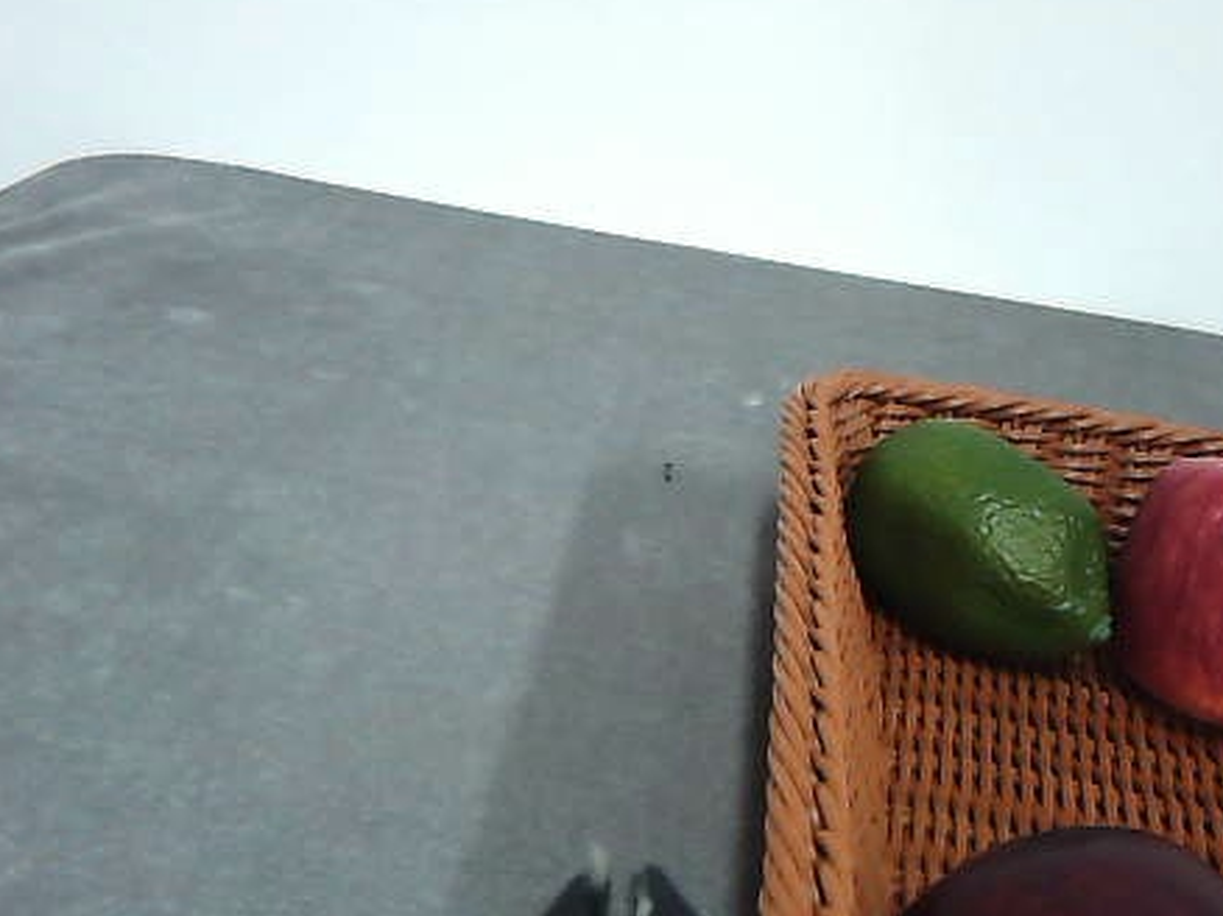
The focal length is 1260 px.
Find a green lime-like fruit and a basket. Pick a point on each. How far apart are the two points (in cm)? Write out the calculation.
Green lime-like fruit: pixel (975, 543), depth ≈ 34.2 cm
Basket: pixel (914, 752), depth ≈ 32.6 cm
Offset across the image ≈ 5.8 cm
Depth offset = 34.2 - 32.6 = 1.6 cm
Total distance = √(offset across the image² + depth offset²) = √(5.8² + 1.6²) = 6.0 cm
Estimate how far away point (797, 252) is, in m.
0.709
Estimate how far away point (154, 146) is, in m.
0.707
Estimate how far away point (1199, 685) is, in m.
0.333
